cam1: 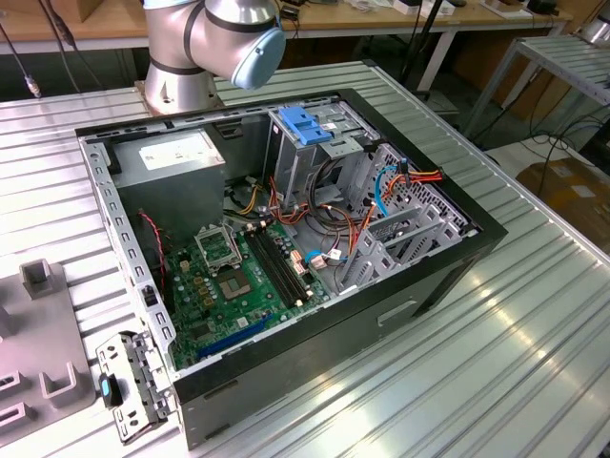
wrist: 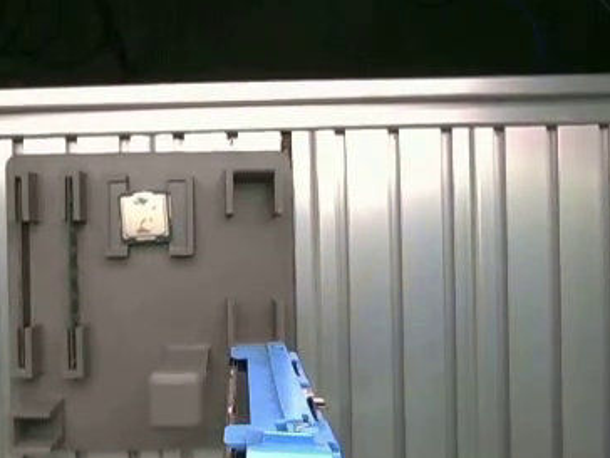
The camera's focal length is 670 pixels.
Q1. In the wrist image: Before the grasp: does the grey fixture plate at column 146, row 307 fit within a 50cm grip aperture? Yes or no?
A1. yes

